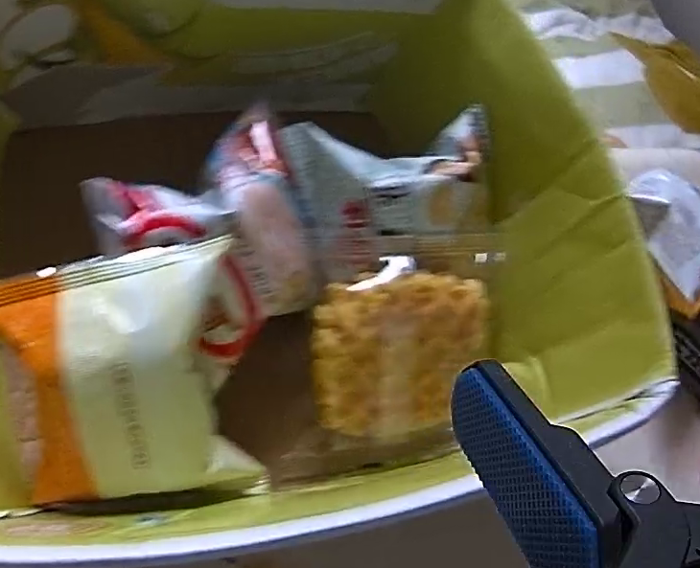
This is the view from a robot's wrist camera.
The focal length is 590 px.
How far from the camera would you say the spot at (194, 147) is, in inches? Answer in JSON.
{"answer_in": 13.2}

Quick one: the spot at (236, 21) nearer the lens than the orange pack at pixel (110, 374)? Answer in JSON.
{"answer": false}

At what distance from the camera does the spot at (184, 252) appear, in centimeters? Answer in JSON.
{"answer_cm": 22.1}

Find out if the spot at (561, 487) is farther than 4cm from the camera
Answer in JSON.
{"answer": true}

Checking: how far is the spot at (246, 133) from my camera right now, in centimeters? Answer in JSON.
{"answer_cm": 27.5}

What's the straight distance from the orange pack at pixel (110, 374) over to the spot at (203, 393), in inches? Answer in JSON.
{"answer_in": 1.5}

